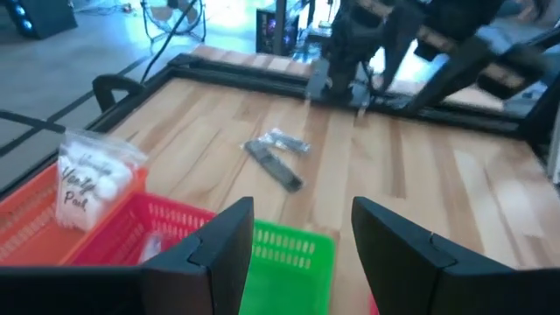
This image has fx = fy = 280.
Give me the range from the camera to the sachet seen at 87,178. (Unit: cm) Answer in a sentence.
The distance from the camera to the sachet seen at 87,178 is 30.8 centimeters.
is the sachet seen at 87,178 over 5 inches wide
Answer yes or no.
No.
